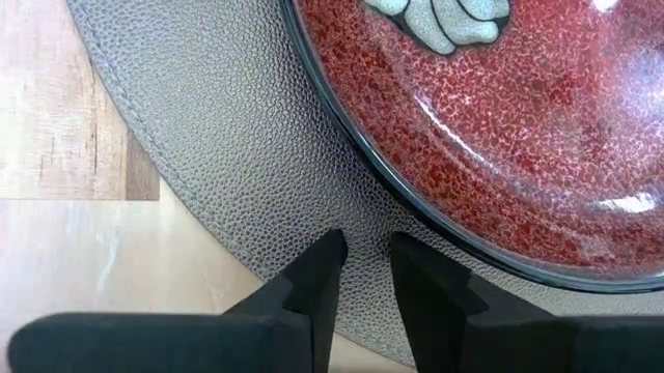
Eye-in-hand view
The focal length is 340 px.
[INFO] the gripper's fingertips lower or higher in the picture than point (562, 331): higher
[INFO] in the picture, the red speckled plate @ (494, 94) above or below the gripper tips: above
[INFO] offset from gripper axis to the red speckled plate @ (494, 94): right: 4.3 centimetres / up: 4.7 centimetres
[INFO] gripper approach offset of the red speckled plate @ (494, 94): 2.0 centimetres
